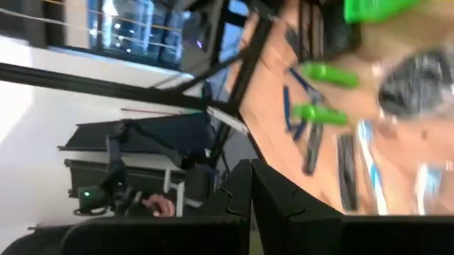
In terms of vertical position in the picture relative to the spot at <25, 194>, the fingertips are further up.
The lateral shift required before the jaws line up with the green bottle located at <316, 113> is 0.121 m to the right.
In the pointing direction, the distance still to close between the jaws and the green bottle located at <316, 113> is 0.250 m.
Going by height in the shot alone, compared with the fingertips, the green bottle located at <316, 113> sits higher.
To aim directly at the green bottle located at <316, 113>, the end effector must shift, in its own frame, down.
